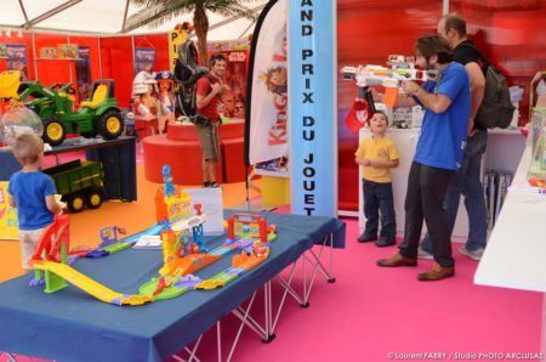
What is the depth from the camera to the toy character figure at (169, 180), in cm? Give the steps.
Edges: (166, 164), (169, 196)
Actual size across the view ≈ 16.5 cm
Apparent size = √((169 − 166)² + (196 − 164)²) = 32 px
Focal length ≈ 600 px
Depth = focal length × actual size / apparent size = 600 × 16.5 / 32 = 309.4 cm
